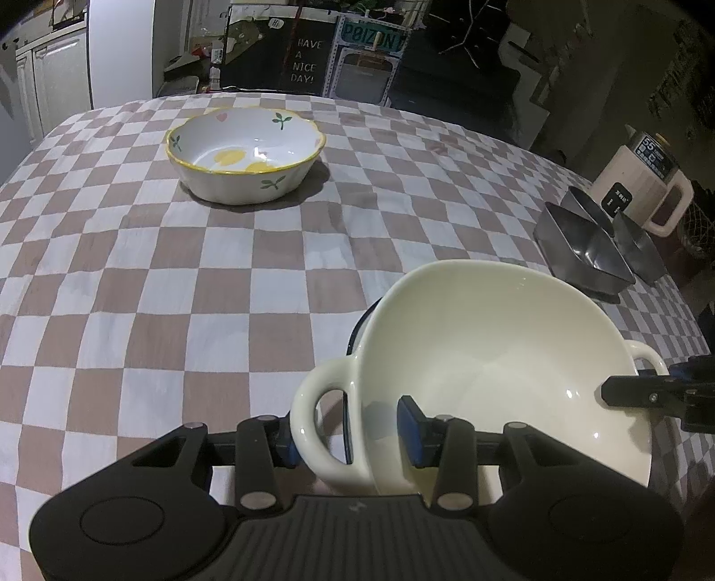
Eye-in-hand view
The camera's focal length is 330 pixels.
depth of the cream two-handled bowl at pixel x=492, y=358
198 mm
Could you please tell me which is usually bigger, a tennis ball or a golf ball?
A tennis ball
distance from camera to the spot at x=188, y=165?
216 mm
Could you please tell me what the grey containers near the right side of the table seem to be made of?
Metal, perhaps steel
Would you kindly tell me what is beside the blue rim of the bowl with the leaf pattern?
Its rim is yellow, not blue.
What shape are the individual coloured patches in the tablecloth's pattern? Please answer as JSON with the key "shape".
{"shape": "square"}
